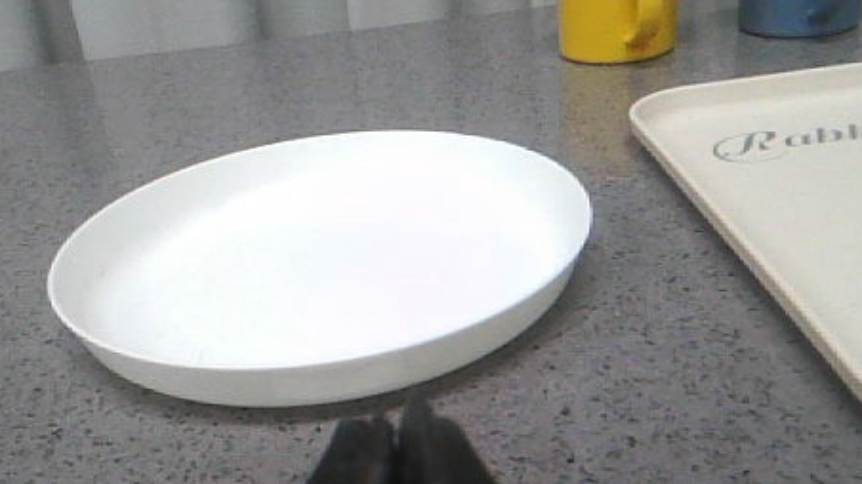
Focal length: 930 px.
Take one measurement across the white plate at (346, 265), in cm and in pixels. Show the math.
Real size: about 16.9 cm
Edges: (54, 307), (588, 231)
Apparent size = sqrt((588 - 54)^2 + (307 - 231)^2) = 539 px
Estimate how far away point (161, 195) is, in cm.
37.9
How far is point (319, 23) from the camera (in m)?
0.703
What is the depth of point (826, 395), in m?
0.239
